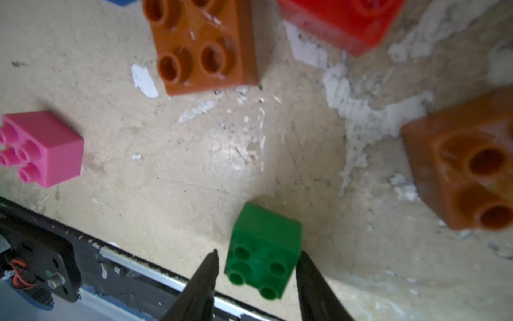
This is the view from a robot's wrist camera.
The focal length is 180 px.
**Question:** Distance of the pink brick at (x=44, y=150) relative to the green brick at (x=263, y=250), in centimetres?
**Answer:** 13 centimetres

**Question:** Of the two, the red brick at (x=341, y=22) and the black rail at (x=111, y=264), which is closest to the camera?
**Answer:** the red brick

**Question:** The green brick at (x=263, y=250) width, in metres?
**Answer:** 0.03 metres

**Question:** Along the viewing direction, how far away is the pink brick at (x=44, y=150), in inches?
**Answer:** 4 inches

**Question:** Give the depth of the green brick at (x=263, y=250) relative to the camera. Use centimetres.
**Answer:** 8 centimetres

